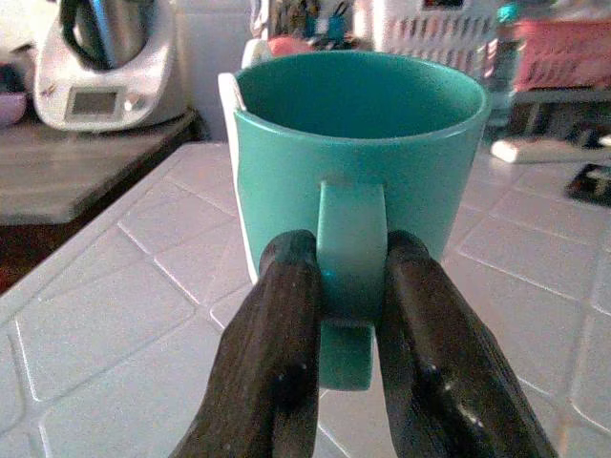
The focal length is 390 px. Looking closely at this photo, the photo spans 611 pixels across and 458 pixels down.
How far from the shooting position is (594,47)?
2.200 ft

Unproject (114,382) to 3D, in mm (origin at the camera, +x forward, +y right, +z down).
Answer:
(218, -108, 90)

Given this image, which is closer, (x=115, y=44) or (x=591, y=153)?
(x=591, y=153)

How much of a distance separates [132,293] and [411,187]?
0.260 meters

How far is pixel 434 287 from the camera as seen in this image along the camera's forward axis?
0.229ft

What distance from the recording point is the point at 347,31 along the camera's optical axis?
83.4 centimetres

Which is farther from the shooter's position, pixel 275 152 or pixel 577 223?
pixel 577 223

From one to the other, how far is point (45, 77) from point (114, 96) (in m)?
0.156

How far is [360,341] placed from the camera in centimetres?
8.6

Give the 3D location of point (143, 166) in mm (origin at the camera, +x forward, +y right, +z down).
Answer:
(650, -269, -96)

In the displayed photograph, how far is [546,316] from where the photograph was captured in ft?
0.871

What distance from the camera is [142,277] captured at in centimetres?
31.6

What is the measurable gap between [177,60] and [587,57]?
2.622 ft

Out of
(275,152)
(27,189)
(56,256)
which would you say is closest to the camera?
(275,152)

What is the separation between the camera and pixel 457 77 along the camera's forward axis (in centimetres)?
13.7

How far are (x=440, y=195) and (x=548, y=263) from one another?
0.281 m

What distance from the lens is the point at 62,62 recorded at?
0.788m

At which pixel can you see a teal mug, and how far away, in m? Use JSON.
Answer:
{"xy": [358, 143], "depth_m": 0.090}
